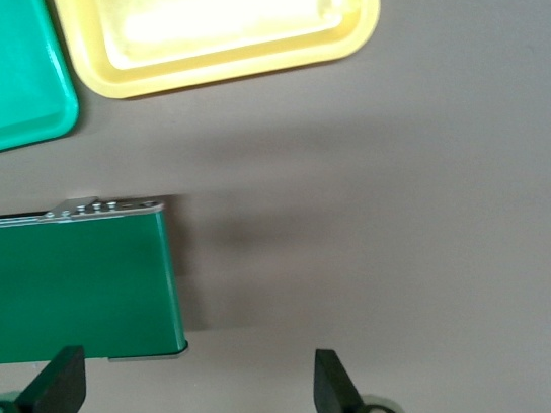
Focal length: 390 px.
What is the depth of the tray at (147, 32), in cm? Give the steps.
Real span ≈ 26.2 cm
Edge pixels: (65, 34), (370, 34)
Span in the image = 370 − 65 = 305 px
Distance = focal length × real span / span in the image = 390 × 26.2 / 305 = 33.5 cm
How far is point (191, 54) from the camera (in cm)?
36.3
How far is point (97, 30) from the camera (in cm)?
35.6
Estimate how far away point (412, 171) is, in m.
0.392
